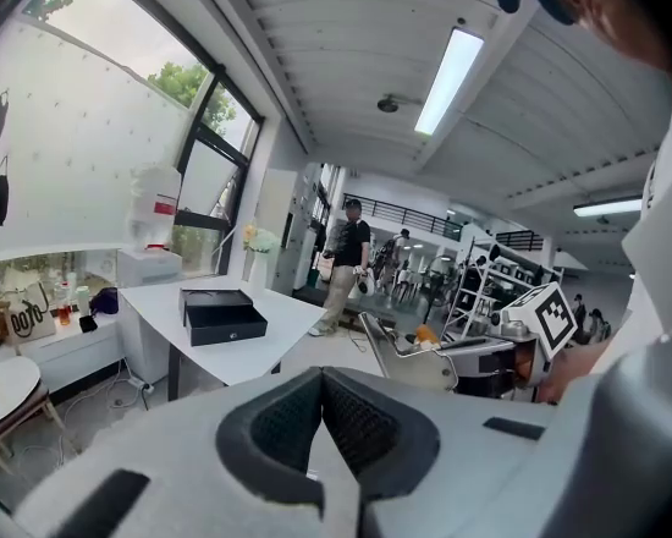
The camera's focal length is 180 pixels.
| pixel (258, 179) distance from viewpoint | 6.7 feet |
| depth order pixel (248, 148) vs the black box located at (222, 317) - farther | Pixel (248, 148) |
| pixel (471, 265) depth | 9.8 feet |
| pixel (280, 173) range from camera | 6.6 feet |
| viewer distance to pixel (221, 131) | 5.1 feet |
